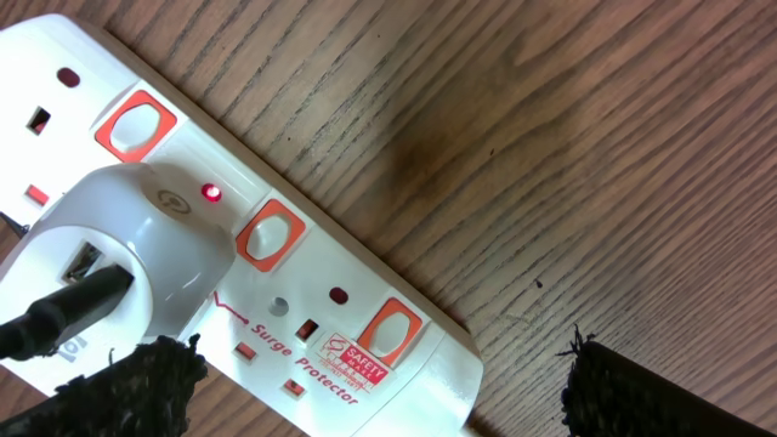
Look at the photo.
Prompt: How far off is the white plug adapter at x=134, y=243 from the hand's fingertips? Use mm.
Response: 69 millimeters.

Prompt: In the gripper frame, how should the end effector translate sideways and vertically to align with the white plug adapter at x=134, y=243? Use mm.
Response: 63 millimeters to the left; 24 millimeters up.

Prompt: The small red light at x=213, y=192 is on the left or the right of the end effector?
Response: Left.

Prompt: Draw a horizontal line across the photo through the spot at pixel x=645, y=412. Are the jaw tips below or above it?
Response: Above.

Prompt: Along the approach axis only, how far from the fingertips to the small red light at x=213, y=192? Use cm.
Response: 5.0 centimeters.

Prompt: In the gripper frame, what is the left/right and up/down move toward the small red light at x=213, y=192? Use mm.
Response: 57 millimeters to the left; 24 millimeters up.

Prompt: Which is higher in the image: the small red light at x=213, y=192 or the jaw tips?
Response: The small red light at x=213, y=192.

